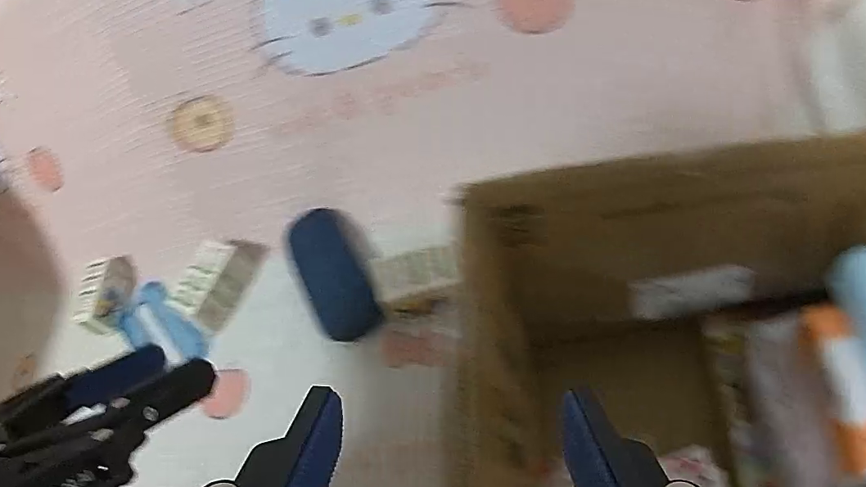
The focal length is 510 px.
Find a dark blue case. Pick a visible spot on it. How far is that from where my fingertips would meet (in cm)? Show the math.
Where the fingertips would meet: at (441, 402), depth ≈ 12.9 cm
Dark blue case: at (335, 277), depth ≈ 47.6 cm
Ahead = object depth - fingertip depth = 47.6 - 12.9 = 34.7 cm
Right of the fingertips ≈ -9.9 cm
Down from the fingertips ≈ -2.3 cm
Straight-line distance = sqrt(ahead^2 + right^2 + down^2) = sqrt(34.7^2 + (-9.9)^2 + (-2.3)^2) = 36.2 cm
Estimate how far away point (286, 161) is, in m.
0.49
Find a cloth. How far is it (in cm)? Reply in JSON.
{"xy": [363, 105], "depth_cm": 47.6}
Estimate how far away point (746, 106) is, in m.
0.44
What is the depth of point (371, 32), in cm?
45.2
